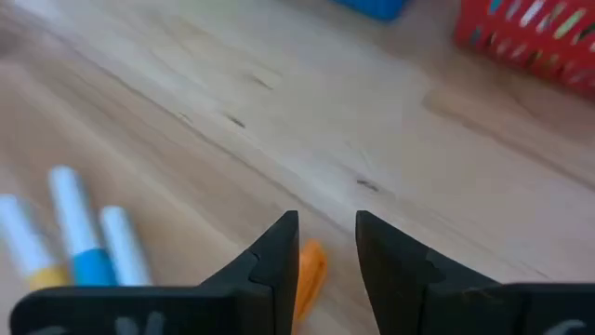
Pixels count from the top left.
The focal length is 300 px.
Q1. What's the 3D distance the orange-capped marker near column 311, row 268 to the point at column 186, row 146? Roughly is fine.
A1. Around 92 mm.

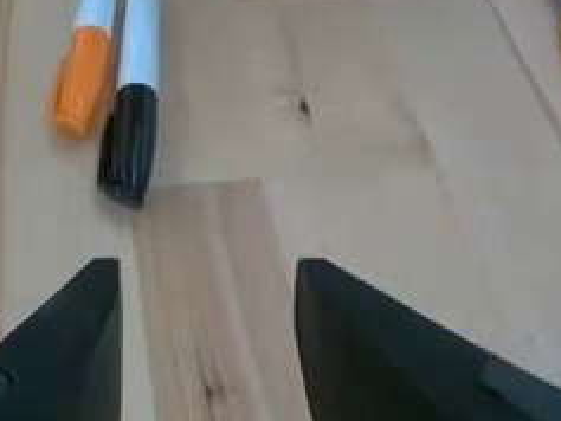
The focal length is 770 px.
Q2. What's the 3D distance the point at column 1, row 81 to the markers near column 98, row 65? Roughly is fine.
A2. Around 32 mm.

